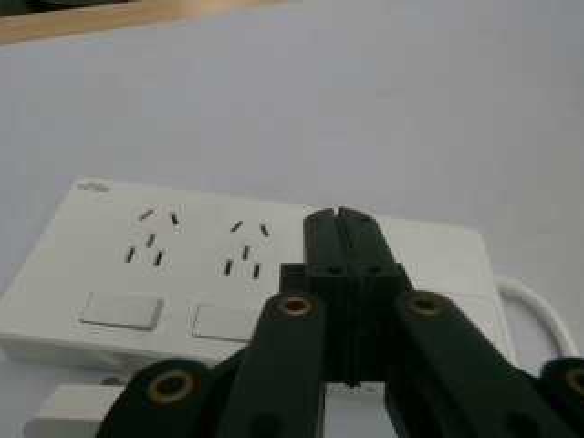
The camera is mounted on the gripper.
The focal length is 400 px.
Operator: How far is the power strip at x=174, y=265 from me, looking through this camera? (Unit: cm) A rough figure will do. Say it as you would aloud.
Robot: Seventeen centimetres.
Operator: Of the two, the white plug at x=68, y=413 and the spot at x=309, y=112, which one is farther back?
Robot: The spot at x=309, y=112.
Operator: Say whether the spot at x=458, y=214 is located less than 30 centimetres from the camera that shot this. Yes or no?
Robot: Yes.
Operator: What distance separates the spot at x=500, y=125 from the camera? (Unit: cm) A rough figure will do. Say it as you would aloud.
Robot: Thirty-two centimetres.
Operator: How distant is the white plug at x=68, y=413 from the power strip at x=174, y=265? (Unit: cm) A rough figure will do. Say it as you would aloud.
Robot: Seven centimetres.
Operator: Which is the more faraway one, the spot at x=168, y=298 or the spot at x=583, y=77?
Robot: The spot at x=583, y=77.
